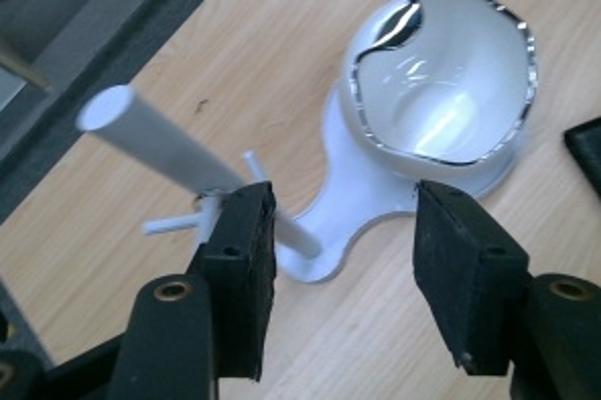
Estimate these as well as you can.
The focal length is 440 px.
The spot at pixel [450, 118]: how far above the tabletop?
around 1.6 cm
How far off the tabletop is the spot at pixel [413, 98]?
around 2.1 cm
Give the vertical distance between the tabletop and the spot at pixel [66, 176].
around 0.0 cm
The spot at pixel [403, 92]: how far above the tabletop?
around 2.4 cm
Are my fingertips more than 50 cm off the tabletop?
no
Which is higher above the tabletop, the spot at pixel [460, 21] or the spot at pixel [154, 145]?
the spot at pixel [154, 145]
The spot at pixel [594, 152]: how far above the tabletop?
around 1.5 cm
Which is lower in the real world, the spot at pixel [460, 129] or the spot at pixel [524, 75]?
the spot at pixel [460, 129]
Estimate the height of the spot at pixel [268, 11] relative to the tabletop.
around 0.0 cm
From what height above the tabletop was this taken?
around 36.3 cm
